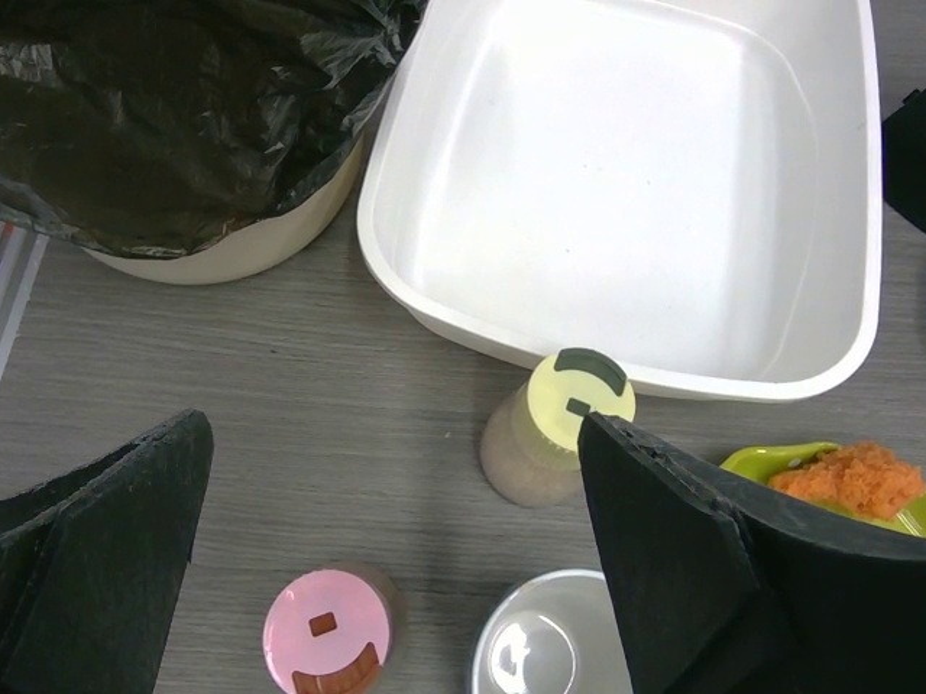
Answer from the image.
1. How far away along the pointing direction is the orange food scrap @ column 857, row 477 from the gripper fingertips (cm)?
7.0
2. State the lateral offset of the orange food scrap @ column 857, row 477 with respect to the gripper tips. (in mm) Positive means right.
229
